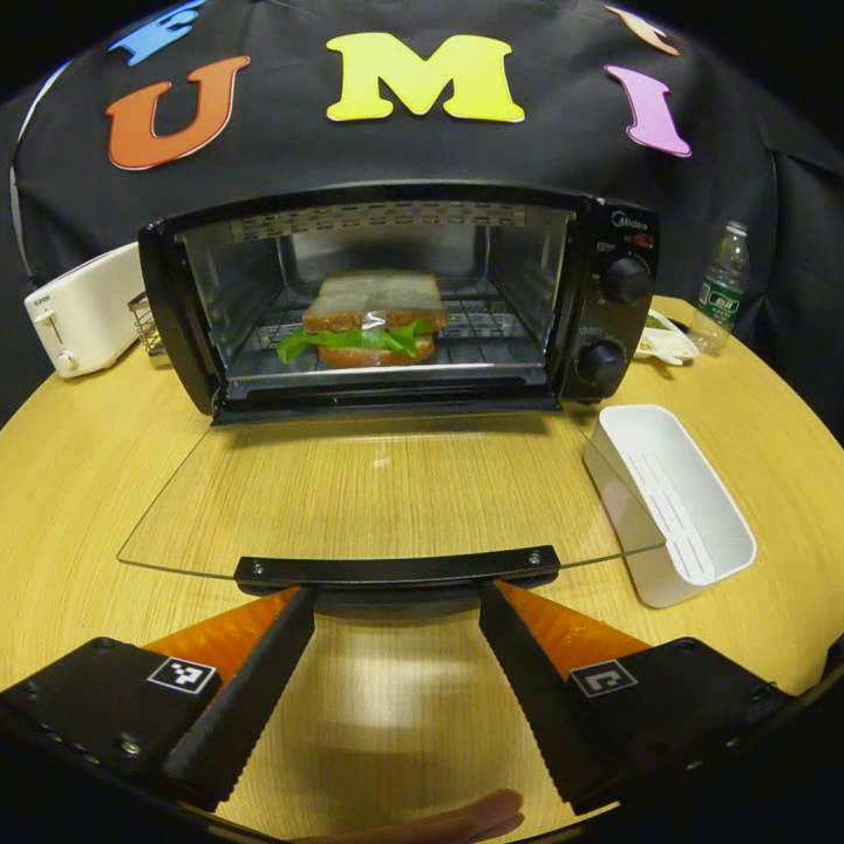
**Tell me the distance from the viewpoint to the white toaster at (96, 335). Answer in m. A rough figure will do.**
Looking through the camera, the white toaster at (96, 335) is about 0.34 meters away.

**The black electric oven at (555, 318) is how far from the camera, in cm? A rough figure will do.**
From the lens, the black electric oven at (555, 318) is about 22 centimeters away.

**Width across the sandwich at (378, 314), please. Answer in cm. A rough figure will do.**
The real-world width of the sandwich at (378, 314) is close to 10 centimeters.

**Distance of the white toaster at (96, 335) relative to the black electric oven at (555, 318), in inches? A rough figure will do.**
Straight-line distance, the black electric oven at (555, 318) to the white toaster at (96, 335): 20 inches.

